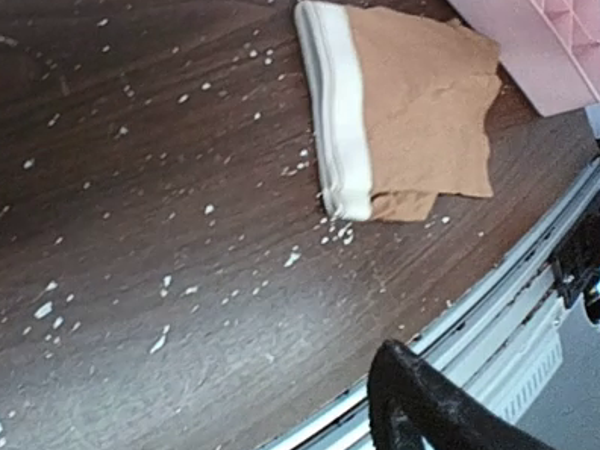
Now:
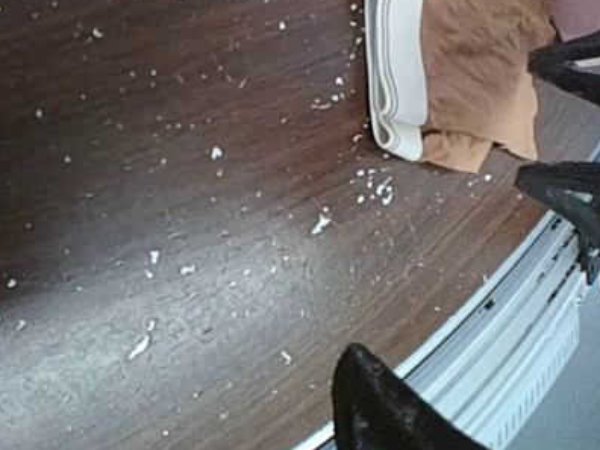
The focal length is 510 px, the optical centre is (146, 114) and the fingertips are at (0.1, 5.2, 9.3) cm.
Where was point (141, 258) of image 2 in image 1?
[158, 281]
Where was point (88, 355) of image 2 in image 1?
[122, 348]
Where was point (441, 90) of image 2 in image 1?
[385, 159]
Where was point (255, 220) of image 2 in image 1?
[239, 255]
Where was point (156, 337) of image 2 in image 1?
[170, 337]
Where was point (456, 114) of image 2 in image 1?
[402, 176]
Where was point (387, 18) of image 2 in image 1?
[331, 112]
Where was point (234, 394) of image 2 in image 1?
[229, 383]
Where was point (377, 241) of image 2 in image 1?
[341, 272]
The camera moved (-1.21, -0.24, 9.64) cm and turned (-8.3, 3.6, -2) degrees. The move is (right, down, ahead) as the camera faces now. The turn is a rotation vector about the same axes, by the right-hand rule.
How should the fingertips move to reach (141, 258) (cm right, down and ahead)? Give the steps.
Match in image 1: (158, 281)
Lens distortion: too large to triangulate
Estimated depth ~ 19.3 cm
Right of the camera ~ -0.2 cm
Down from the camera ~ 5.6 cm
From the fingertips = (right, down, depth) - fingertips = (-0.2, 5.6, 19.3) - (0.1, 5.2, 9.3) = (-0.3, 0.4, 10.0) cm
Between the fingers? no
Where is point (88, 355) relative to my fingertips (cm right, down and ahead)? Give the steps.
Match in image 1: (122, 348)
Lens distortion: large, but it mostly cancels out here
With the camera's turn undone = (122, 348) rotated by (8.3, -3.6, 2) degrees = (85, 263)
Shift in y = 263 - 355 = -92 px
Pixels from centre = 263 - 114 = 149 px
Depth = (focal length * move down - pixels from centre * move ahead) / shift = (510 * (-0.24) - 149 * 9.64) / (-92) = (-122.4 - 1436.36) / (-92) = -1558.76 / (-92) = 16.9 cm
Right of the camera ~ -2.1 cm
Down from the camera ~ 8.6 cm
From the fingertips = (right, down, depth) - fingertips = (-2.1, 8.6, 16.9) - (0.1, 5.2, 9.3) = (-2.2, 3.4, 7.6) cm
Between the fingers? no
